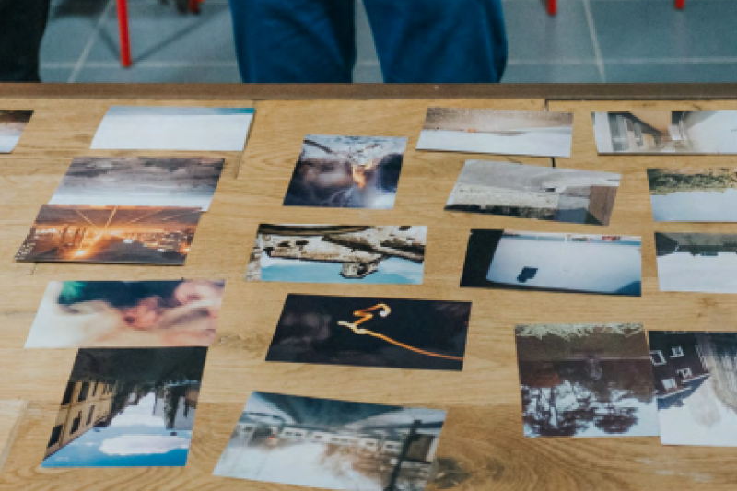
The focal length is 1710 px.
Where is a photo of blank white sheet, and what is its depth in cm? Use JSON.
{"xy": [176, 129], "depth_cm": 158.5}
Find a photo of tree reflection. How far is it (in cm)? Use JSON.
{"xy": [587, 381], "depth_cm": 131.6}
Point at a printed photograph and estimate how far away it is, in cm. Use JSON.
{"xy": [372, 332], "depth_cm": 136.0}
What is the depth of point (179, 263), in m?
1.426
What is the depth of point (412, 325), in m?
1.363
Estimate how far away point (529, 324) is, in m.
1.362
